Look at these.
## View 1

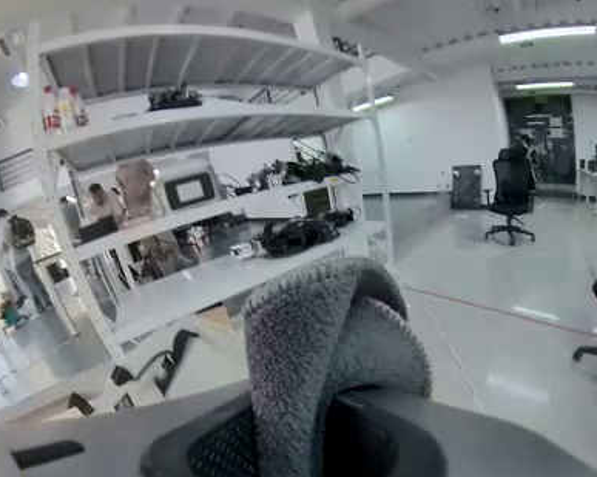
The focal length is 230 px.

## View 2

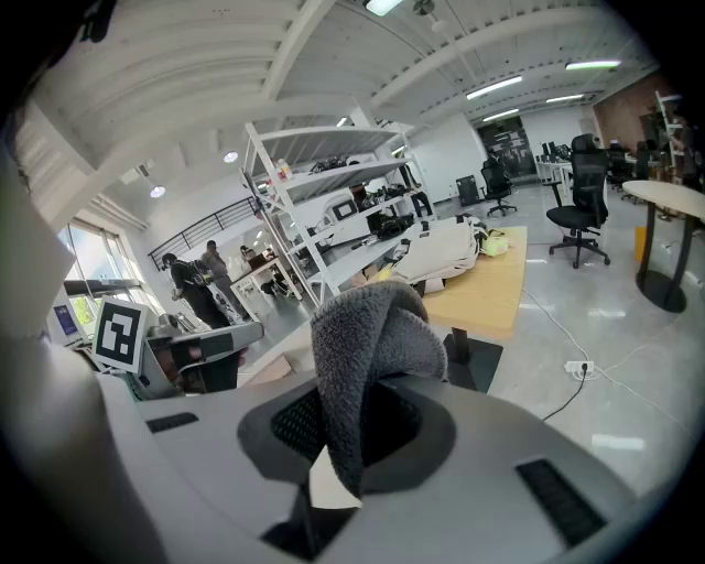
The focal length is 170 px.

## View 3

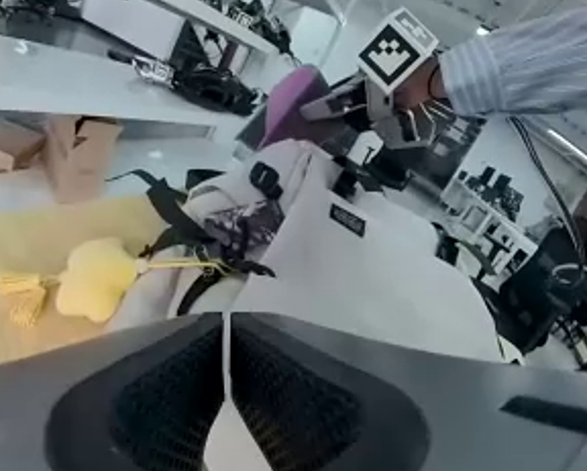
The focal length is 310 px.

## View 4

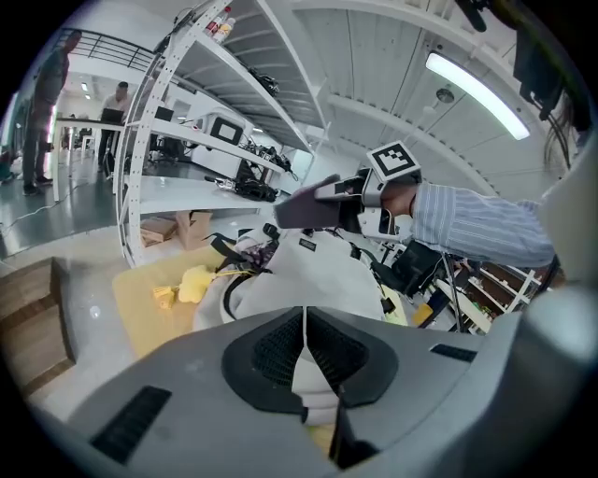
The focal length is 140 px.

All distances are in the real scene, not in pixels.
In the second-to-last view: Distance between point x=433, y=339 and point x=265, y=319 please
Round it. They're about 0.2 metres apart.
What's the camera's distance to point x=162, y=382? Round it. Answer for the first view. Maybe 0.3 metres.
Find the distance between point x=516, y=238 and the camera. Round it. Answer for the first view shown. The camera is 2.4 metres from point x=516, y=238.
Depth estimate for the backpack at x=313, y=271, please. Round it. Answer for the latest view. 0.3 metres, roughly.
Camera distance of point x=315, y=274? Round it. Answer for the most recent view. I'd estimate 0.3 metres.
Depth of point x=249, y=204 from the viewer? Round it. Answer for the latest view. The camera is 1.2 metres from point x=249, y=204.
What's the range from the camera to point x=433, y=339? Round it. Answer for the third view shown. The camera is 0.3 metres from point x=433, y=339.
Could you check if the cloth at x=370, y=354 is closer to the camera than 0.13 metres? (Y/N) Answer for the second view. Y
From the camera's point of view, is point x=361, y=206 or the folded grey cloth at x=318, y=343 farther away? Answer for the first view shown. Point x=361, y=206 sits farther back.
